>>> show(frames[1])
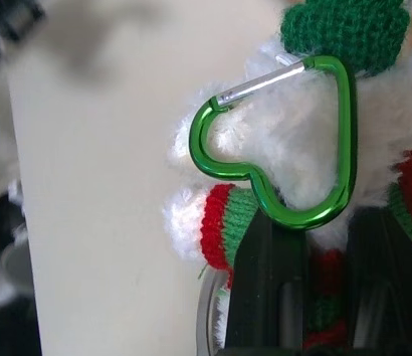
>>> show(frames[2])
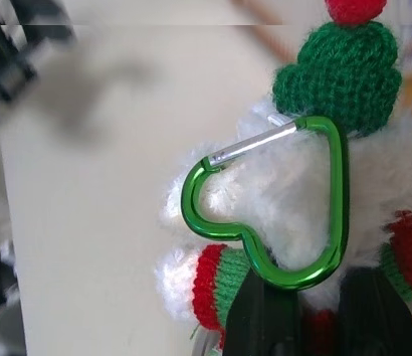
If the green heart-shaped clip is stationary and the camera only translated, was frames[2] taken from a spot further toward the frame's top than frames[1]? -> Yes.
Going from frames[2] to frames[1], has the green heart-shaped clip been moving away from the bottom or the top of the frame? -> The bottom.
